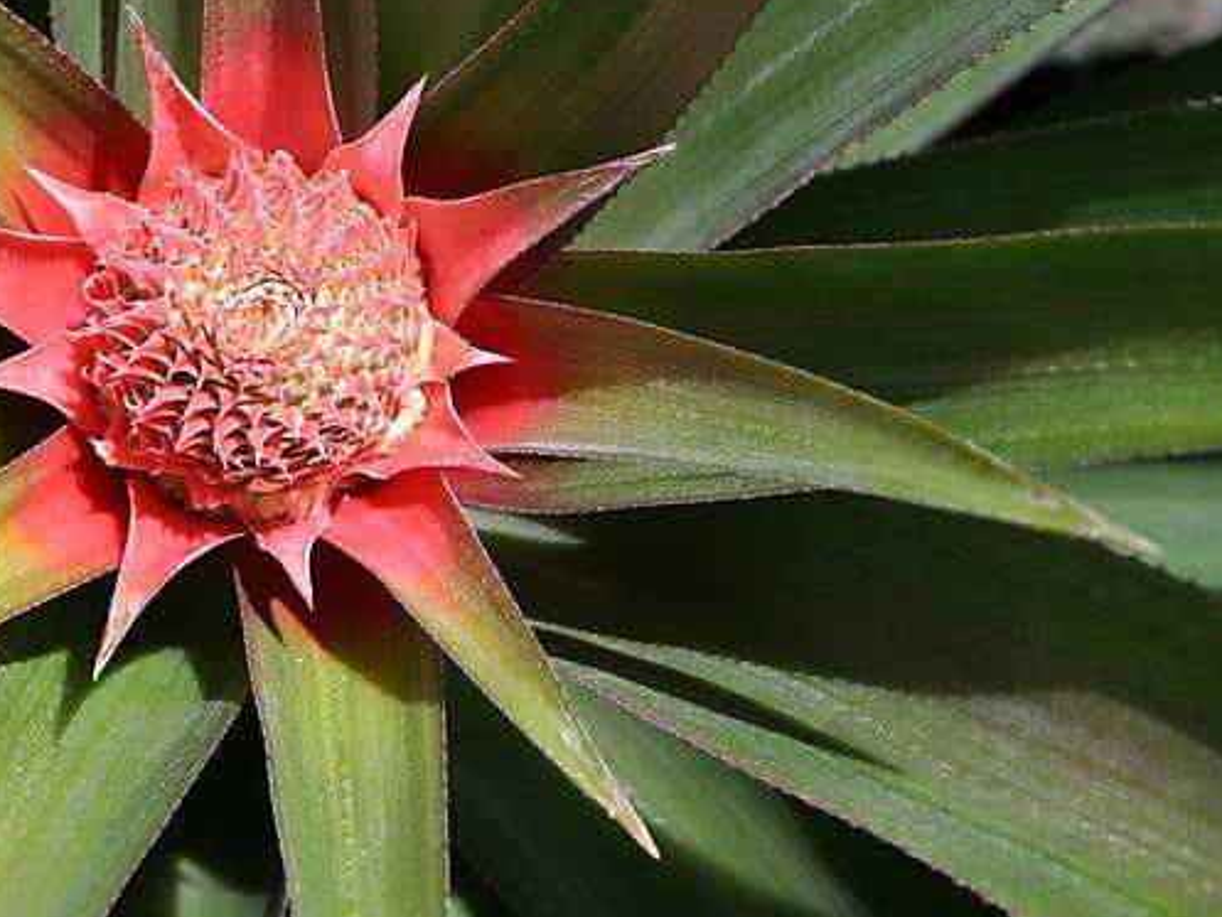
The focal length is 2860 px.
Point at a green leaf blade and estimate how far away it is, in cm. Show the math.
Location: (729, 416)
Edges: (468, 333), (1142, 544)
Apparent span = √((1142 - 468)² + (544 - 333)²) = 706 px
Physical span ≈ 11.1 cm
Distance = focal length · physical span / apparent span = 2860 · 11.1 / 706 = 45.0 cm
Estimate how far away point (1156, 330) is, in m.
0.433
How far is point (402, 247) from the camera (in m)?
0.491
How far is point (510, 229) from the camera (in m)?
0.475
